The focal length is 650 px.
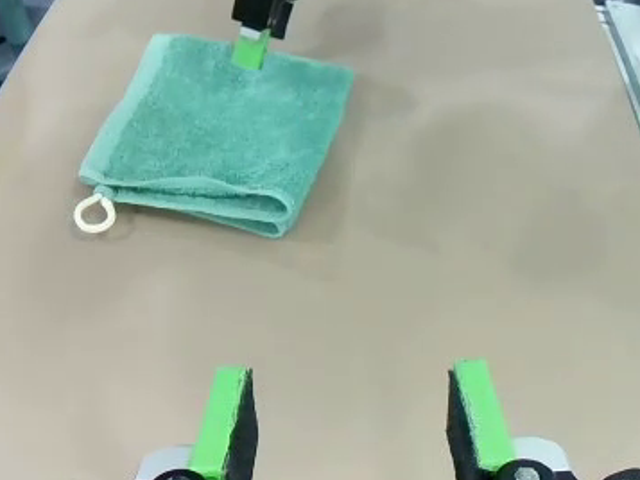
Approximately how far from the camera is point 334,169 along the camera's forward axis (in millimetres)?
507

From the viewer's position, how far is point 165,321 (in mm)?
423

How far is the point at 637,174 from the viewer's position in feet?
1.71

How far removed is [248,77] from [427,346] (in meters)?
0.28

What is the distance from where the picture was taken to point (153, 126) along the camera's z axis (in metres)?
0.51

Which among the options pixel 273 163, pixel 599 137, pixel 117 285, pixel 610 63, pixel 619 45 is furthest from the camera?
pixel 619 45

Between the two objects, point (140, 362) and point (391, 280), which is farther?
point (391, 280)

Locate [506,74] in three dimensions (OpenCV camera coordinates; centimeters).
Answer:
(17.6, -15.7, 58.5)

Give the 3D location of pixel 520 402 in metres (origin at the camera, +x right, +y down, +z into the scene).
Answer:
(0.129, 0.106, 0.399)

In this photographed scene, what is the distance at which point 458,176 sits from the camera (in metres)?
0.51

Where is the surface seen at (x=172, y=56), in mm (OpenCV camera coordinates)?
(-129, -159, 544)

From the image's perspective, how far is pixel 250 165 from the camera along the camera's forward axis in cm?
49.8

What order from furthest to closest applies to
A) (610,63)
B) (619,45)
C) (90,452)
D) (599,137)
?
1. (619,45)
2. (610,63)
3. (599,137)
4. (90,452)

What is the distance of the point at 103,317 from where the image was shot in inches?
16.59

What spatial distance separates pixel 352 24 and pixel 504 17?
0.17m

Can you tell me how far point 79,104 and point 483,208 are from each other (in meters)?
0.35

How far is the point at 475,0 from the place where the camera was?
65.5 centimetres

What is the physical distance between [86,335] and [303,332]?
145 mm

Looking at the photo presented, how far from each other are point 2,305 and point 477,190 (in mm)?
366

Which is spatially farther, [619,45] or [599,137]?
[619,45]

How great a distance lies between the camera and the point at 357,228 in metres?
0.47

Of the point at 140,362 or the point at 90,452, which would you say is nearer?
the point at 90,452

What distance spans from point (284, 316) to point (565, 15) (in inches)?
18.69
